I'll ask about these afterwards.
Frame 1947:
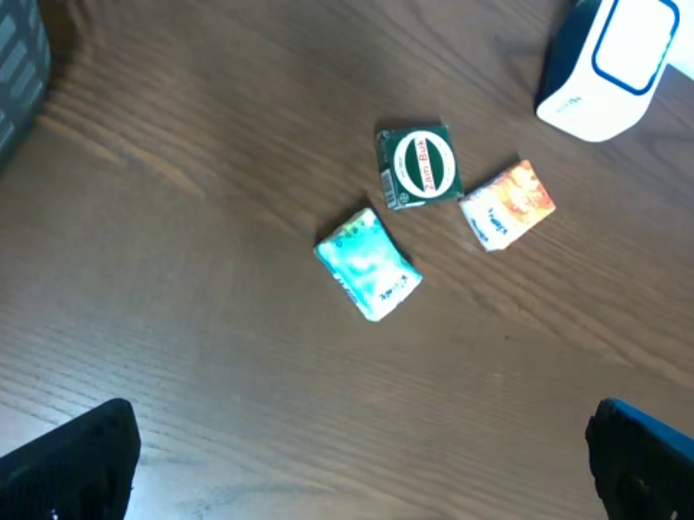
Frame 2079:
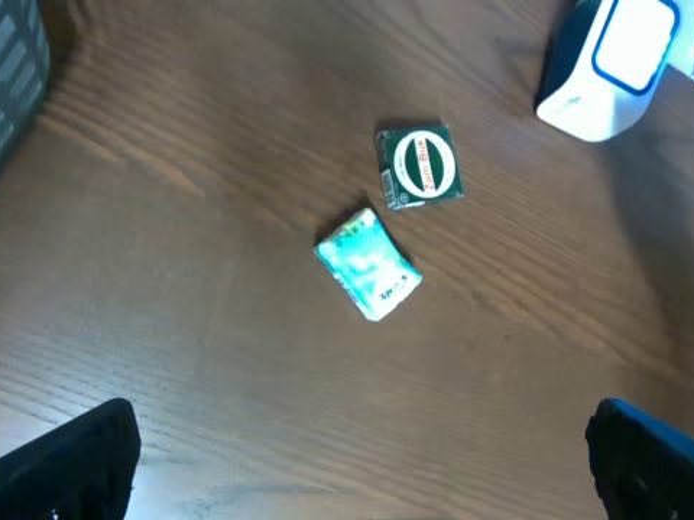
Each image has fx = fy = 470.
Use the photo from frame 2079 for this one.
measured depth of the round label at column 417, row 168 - 0.390 metres
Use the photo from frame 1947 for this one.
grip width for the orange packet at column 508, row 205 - 0.055 metres
